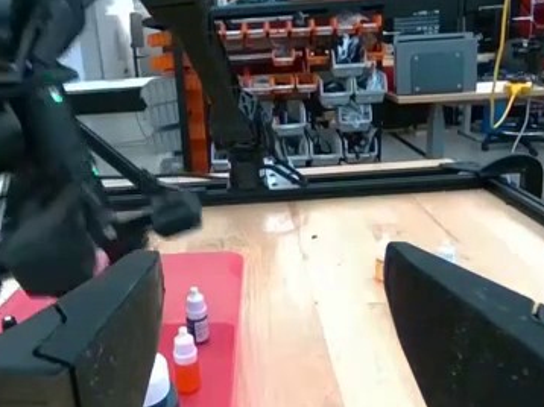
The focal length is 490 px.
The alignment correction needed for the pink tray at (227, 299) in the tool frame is 0.012 meters left and 0.221 meters down.
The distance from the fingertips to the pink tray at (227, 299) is 0.377 meters.
